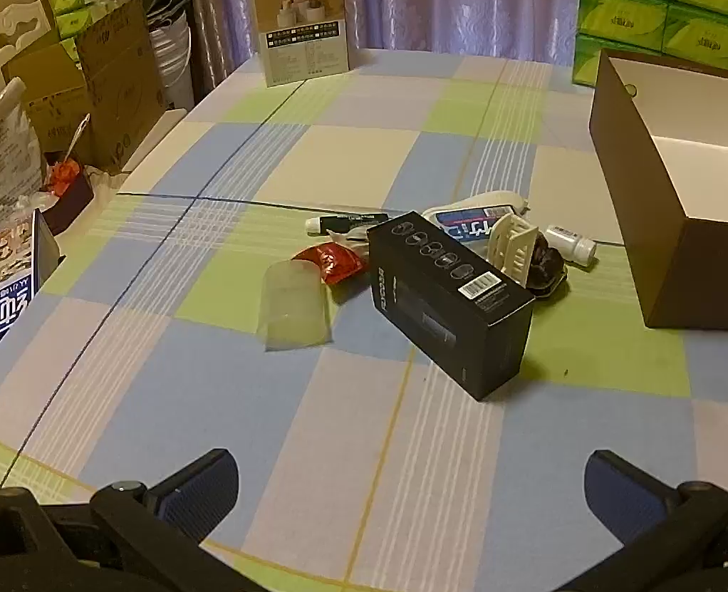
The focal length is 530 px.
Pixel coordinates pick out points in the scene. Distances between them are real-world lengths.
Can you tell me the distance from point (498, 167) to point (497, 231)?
0.767 feet

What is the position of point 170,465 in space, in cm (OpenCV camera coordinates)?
(-14.2, 11.9, 35.4)

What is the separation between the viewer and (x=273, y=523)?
320 millimetres

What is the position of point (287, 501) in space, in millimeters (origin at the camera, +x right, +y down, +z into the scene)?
(-52, 134, 330)

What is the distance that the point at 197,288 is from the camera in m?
0.486

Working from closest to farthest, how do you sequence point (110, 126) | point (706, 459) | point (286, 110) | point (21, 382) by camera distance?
point (706, 459), point (21, 382), point (286, 110), point (110, 126)

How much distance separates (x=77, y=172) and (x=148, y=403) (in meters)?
0.922

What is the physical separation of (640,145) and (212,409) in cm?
42.7

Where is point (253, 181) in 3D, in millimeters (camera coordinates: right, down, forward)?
(-130, -134, 604)

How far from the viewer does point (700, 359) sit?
37.7cm

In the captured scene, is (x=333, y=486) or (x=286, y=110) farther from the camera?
(x=286, y=110)

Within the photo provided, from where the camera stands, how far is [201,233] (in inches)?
21.49

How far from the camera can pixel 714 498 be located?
7.6cm

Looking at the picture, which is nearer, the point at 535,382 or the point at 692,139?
the point at 535,382

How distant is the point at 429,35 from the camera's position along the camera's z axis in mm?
1601

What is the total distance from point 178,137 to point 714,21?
0.774 meters

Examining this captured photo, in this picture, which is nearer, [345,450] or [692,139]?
[345,450]

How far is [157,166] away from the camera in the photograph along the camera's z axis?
656 mm

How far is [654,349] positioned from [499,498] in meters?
0.190

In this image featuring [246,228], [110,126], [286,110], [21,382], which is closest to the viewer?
[21,382]

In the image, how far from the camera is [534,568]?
28.1cm

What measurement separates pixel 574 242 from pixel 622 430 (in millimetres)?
186

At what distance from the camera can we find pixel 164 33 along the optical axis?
4.737ft
